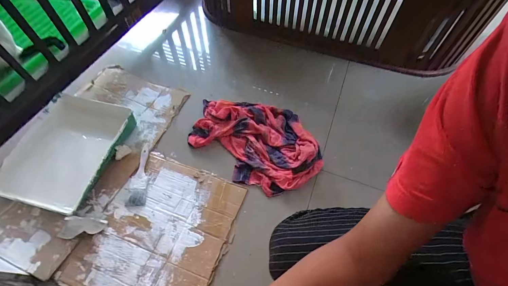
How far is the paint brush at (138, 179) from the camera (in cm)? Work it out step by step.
Edges: (145, 145), (135, 206)
True span across the view ≈ 18.8 cm
Apparent span = √((145 - 135)² + (206 - 145)²) = 62 px
Focal length ≈ 250 px
Distance = focal length · true span / apparent span = 250 · 18.8 / 62 = 75.8 cm
